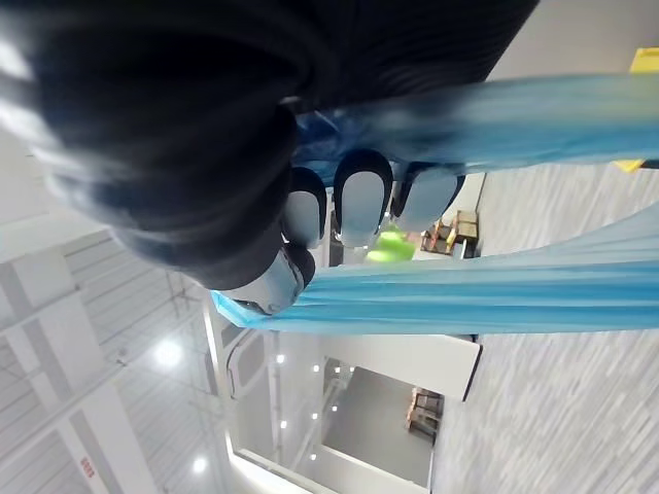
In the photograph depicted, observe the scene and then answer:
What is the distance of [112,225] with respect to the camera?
6.0 cm

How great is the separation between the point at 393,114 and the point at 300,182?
3.0cm

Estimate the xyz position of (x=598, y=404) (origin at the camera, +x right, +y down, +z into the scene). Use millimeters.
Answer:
(1327, 699, 1499)

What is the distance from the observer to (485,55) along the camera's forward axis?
6.9 cm

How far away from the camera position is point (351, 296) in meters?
0.159

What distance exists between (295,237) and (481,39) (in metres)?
0.066

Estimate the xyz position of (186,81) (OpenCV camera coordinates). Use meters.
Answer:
(-0.020, -0.027, 0.047)

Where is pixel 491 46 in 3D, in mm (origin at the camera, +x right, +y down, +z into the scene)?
(37, -46, 68)

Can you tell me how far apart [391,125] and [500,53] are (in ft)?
0.090

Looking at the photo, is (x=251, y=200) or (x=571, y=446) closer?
(x=251, y=200)

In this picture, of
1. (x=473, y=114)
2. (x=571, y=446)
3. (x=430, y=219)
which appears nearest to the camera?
(x=473, y=114)

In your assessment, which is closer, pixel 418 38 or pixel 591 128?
pixel 418 38

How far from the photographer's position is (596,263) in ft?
0.338

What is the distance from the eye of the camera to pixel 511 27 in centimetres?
6.6

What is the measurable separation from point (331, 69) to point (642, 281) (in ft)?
0.384

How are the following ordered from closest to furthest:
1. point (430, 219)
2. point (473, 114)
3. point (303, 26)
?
point (303, 26) → point (473, 114) → point (430, 219)

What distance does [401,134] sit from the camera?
8.6 centimetres

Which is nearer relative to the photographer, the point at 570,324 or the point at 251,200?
the point at 251,200

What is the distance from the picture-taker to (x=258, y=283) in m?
0.093

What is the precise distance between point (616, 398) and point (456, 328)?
183.7cm

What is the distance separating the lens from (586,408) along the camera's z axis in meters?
1.593

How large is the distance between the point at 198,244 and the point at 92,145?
0.026 metres

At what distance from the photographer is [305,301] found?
162 mm
